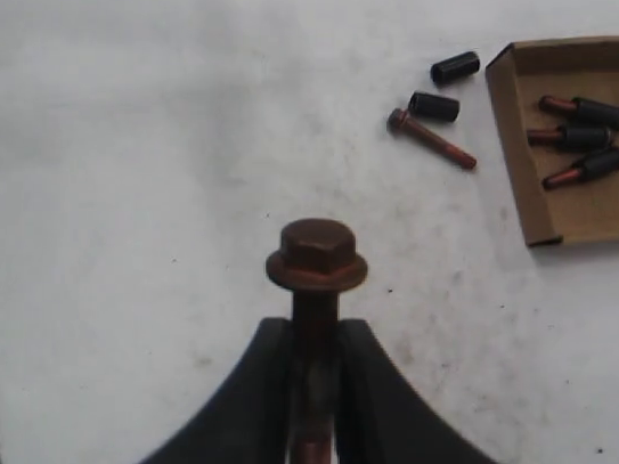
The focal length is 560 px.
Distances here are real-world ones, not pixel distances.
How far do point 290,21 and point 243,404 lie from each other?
37.6 centimetres

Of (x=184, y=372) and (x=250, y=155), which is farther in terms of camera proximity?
(x=250, y=155)

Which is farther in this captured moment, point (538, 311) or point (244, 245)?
point (538, 311)

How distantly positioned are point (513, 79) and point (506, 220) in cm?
10.3

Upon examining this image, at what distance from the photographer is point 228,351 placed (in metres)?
0.361

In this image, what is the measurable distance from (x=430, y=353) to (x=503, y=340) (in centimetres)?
5.6

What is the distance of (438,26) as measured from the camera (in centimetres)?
43.6

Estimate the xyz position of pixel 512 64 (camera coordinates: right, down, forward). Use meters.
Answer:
(0.147, -0.121, 0.398)

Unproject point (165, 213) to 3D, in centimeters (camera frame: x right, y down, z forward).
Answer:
(-9.5, -1.2, 36.9)

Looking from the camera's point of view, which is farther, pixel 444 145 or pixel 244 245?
pixel 444 145

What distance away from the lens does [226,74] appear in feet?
1.293

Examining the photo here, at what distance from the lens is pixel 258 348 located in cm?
10.0

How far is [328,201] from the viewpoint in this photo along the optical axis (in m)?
0.392

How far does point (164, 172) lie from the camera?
1.226 feet

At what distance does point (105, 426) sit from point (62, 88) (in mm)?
217

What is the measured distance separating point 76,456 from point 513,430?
0.278 m

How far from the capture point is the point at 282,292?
0.374 metres

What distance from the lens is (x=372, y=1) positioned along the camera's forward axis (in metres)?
0.428

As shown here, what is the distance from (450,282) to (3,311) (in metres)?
0.289

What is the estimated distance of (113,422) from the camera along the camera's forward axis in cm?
34.2

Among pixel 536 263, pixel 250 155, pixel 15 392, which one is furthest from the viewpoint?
pixel 536 263

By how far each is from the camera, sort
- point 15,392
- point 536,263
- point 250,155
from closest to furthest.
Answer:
1. point 15,392
2. point 250,155
3. point 536,263

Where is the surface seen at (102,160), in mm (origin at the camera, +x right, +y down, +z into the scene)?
(-136, -47, 367)
